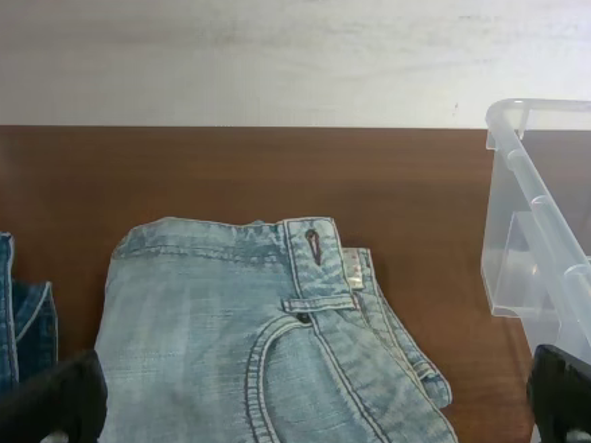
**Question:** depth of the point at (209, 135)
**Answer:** Judging by eye, the point at (209, 135) is 0.623 meters from the camera.

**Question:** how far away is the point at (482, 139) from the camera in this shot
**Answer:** The camera is separated from the point at (482, 139) by 0.568 meters.

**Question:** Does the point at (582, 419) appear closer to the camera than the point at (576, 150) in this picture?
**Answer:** Yes.

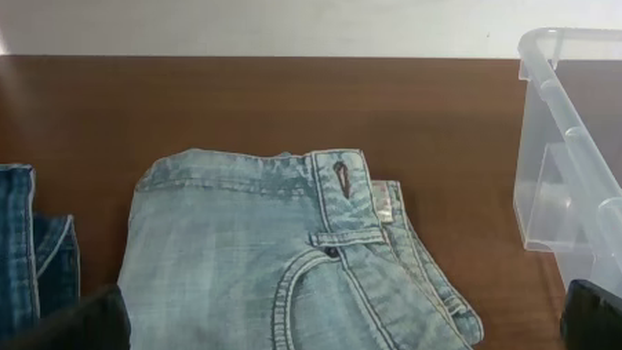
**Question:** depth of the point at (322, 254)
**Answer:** Judging by eye, the point at (322, 254) is 0.287 meters from the camera.

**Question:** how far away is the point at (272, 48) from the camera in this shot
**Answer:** The camera is separated from the point at (272, 48) by 0.629 meters.

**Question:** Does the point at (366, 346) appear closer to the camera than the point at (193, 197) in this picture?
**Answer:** Yes.

